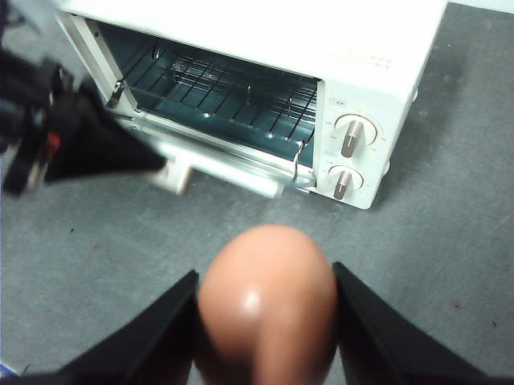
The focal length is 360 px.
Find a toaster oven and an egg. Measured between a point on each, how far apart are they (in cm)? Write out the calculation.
Toaster oven: pixel (265, 95), depth ≈ 53.6 cm
Egg: pixel (268, 292), depth ≈ 9.4 cm
Offset across the image ≈ 16.8 cm
Depth offset = 53.6 − 9.4 = 44.2 cm
Distance = √(offset across the image² + depth offset²) = √(16.8² + 44.2²) = 47.3 cm
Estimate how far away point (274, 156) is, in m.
0.417
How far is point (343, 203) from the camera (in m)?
0.453
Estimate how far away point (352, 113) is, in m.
0.299
